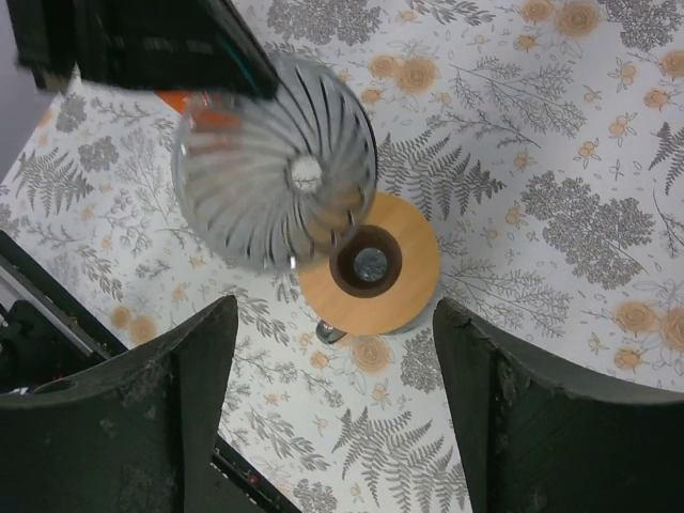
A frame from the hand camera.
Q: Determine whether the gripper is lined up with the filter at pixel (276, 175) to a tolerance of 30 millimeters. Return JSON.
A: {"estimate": false}
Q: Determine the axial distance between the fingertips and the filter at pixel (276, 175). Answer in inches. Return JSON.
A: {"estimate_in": 4}
